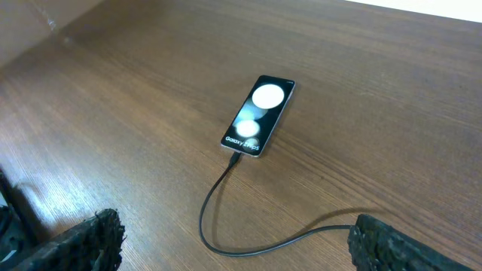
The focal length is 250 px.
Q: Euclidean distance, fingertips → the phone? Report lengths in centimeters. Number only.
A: 31.4
